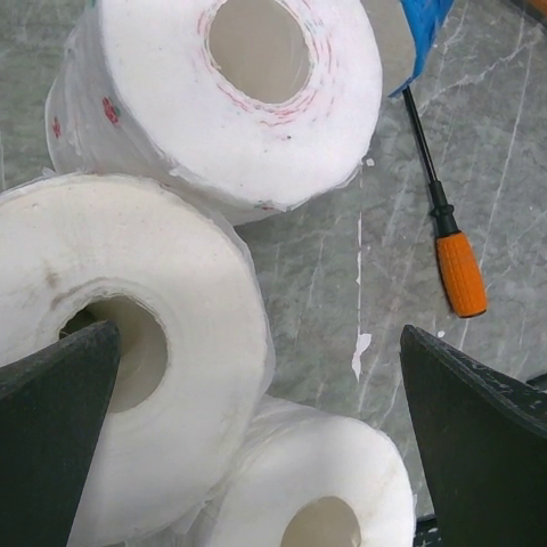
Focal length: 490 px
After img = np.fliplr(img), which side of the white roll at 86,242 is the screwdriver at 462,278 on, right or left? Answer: left
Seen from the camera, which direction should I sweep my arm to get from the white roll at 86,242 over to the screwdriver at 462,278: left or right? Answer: right
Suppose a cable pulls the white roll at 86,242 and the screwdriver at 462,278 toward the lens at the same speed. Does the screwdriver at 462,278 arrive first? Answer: no
